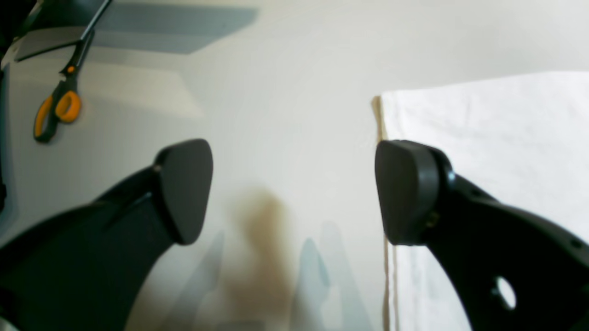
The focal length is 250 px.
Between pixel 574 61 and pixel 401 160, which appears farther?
pixel 574 61

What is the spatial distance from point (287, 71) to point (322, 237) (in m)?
0.182

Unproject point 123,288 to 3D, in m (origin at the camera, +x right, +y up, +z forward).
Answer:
(-0.045, -0.031, 0.063)

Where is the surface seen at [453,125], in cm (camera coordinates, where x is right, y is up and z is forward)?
(12.4, 3.4, 20.0)

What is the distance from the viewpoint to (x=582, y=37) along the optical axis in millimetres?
195

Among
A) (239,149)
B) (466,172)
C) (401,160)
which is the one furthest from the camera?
(239,149)

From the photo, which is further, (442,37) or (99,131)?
(99,131)

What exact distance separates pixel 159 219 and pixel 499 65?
0.875 ft

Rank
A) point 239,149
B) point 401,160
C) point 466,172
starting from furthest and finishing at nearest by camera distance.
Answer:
point 239,149, point 466,172, point 401,160

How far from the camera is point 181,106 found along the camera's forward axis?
0.308m

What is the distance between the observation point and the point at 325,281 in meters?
0.188

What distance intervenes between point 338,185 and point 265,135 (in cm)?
9.2

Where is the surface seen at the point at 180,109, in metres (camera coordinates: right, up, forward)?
(-0.146, 0.073, 0.307)

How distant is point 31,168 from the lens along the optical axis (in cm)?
35.5

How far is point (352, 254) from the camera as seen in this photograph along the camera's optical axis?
0.190 m

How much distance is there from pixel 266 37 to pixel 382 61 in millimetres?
149

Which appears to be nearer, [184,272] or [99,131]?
[184,272]

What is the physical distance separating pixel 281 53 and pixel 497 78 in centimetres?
21.1

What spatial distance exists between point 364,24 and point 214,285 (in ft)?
0.976

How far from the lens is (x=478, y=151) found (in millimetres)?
188

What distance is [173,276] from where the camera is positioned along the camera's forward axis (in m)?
0.228

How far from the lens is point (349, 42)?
10.41 inches

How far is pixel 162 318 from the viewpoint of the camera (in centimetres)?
21.5
